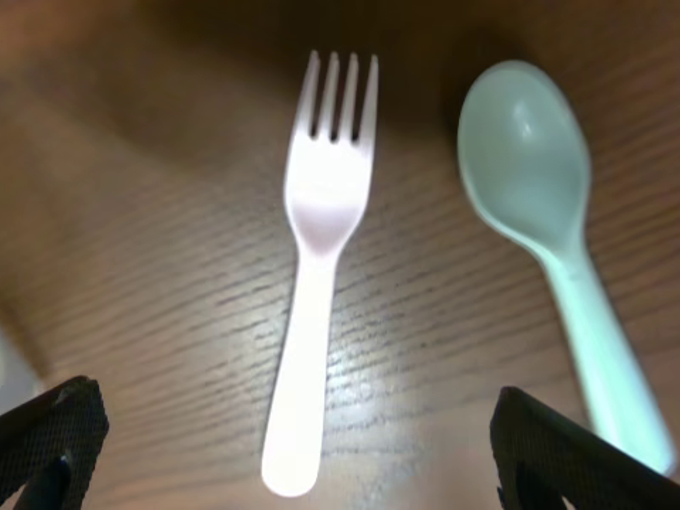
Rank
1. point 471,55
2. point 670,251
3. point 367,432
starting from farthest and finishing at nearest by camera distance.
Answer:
1. point 367,432
2. point 670,251
3. point 471,55

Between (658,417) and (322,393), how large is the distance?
0.387 ft

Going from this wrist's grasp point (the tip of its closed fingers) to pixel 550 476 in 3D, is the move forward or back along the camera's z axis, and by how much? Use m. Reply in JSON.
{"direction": "back", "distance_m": 0.019}

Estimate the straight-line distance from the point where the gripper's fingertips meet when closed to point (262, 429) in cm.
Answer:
9.2

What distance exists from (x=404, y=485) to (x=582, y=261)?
0.110 m

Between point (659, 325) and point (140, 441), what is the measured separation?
194mm

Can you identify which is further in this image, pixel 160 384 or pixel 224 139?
pixel 160 384

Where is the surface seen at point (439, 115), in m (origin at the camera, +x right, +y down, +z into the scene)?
(0.029, -0.041, 0.139)

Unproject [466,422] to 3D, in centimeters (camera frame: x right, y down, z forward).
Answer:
(4.7, 6.3, 17.7)

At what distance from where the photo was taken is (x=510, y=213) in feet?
0.459

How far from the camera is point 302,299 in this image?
0.156m

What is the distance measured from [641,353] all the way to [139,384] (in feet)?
0.590

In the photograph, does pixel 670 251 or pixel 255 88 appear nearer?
pixel 255 88

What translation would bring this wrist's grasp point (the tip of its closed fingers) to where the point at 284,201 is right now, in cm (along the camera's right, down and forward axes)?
(-0.8, -5.1, 5.2)

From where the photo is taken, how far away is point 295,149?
0.137 meters

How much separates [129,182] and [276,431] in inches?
4.21

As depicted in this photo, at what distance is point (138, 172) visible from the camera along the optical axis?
0.462ft

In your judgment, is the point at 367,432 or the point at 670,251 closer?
the point at 670,251

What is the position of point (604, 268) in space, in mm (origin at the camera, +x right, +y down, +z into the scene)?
(85, 4, 157)

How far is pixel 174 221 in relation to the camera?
0.483 ft

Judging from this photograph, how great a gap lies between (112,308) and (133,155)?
5.6cm

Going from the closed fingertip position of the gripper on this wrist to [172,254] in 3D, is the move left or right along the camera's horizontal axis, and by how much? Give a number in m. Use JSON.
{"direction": "left", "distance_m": 0.047}

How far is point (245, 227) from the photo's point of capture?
14.8 cm

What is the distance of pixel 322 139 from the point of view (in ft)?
0.447

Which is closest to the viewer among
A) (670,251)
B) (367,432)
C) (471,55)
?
(471,55)

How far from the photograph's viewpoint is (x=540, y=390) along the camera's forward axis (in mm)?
173

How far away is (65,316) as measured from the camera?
0.517 ft
